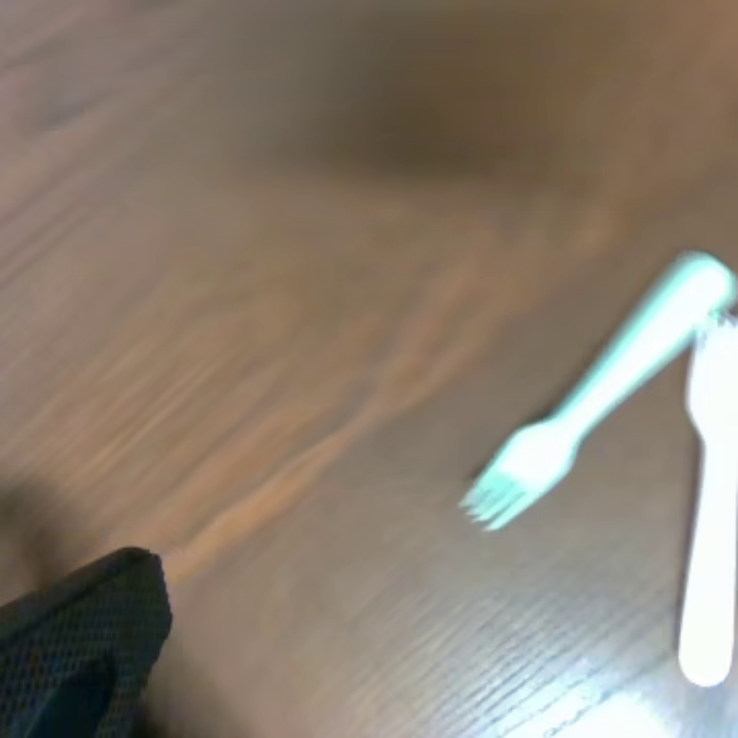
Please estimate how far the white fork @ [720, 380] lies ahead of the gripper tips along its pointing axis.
20.2 centimeters
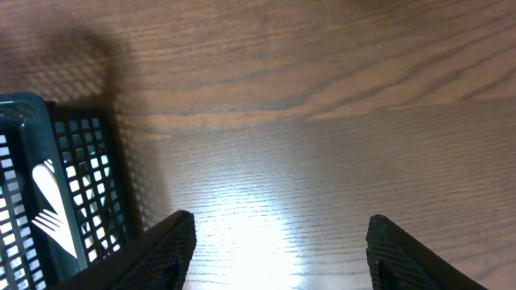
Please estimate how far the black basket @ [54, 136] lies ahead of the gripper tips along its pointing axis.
12.0 centimeters
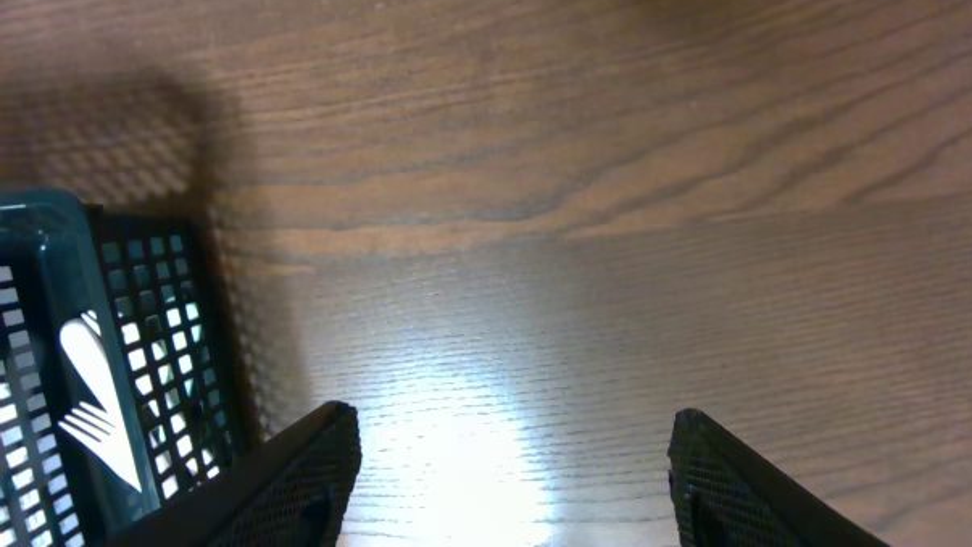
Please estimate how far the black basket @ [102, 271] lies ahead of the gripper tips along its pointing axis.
11.9 centimeters
